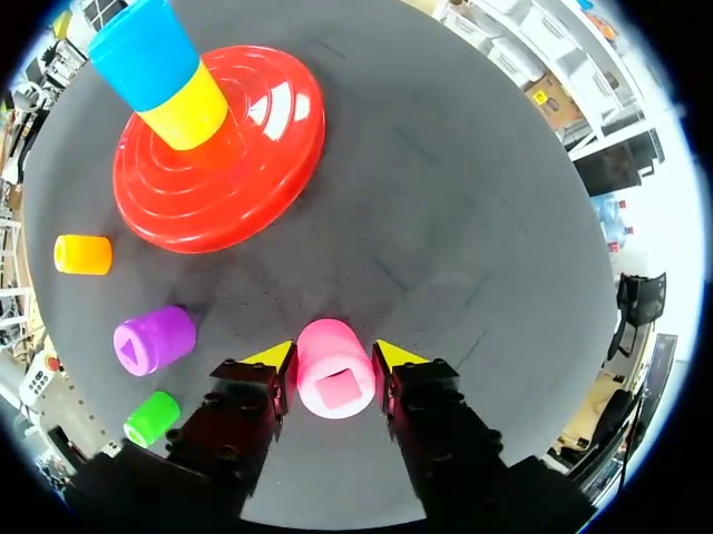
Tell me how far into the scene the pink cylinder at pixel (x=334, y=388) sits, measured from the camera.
The pink cylinder at pixel (x=334, y=388) sits about 8.2 centimetres away.

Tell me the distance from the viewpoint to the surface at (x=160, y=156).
About 11.0 centimetres from the camera.

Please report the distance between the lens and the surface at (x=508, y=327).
It's about 14.9 centimetres away.

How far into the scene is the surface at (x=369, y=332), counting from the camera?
It's about 14.0 centimetres away.

